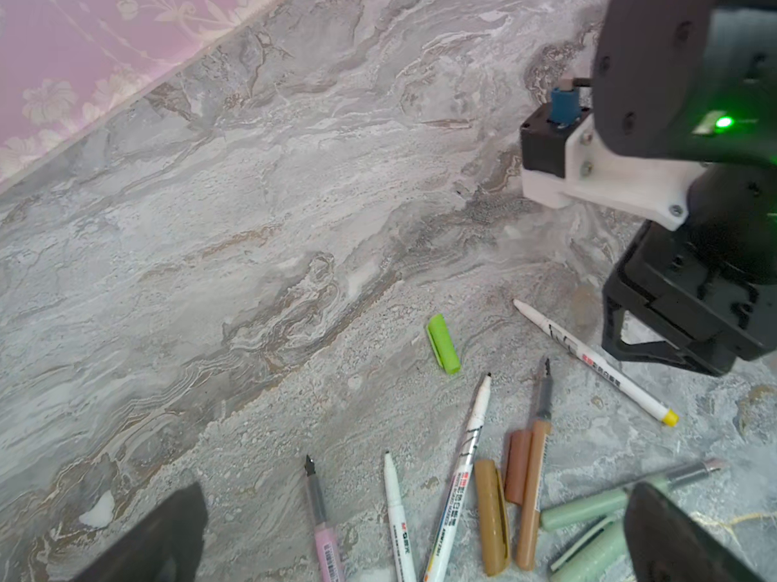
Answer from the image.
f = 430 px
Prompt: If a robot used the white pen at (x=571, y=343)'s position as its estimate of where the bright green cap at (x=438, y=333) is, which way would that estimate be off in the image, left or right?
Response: Right

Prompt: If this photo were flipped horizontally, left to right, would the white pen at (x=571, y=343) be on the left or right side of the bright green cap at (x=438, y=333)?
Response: Left

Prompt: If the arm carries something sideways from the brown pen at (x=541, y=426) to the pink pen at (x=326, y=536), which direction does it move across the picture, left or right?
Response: Left

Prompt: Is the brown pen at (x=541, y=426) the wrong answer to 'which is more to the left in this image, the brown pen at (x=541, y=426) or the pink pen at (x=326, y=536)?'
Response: Yes

